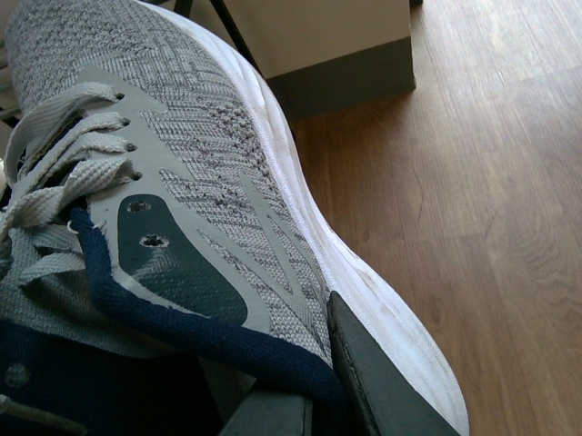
Is the point at (x=345, y=211) farther from the camera than the point at (x=293, y=330), or is it the other way around?
From the camera's viewpoint, the farther of the point at (x=345, y=211) and the point at (x=293, y=330) is the point at (x=345, y=211).
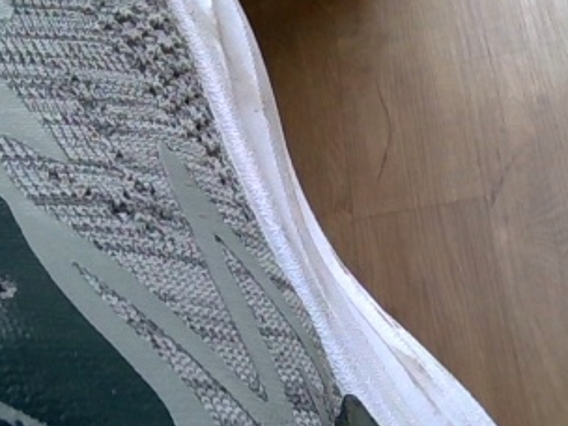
Is the point at (x=262, y=271) farther from the camera than the point at (x=552, y=42), or is it the other way around?
From the camera's viewpoint, the farther of the point at (x=262, y=271) and the point at (x=552, y=42) is the point at (x=552, y=42).
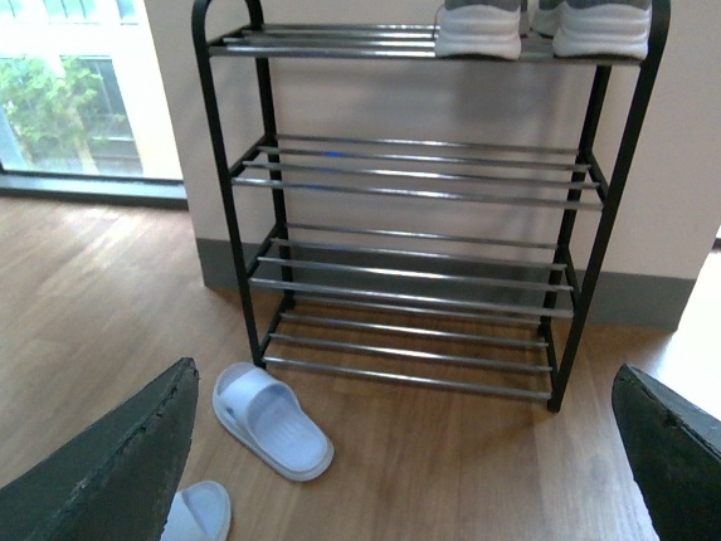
Is the point at (x=668, y=427) farther from the camera than the point at (x=247, y=66), or is it the other way around?
From the camera's viewpoint, the farther of the point at (x=668, y=427) and the point at (x=247, y=66) is the point at (x=247, y=66).
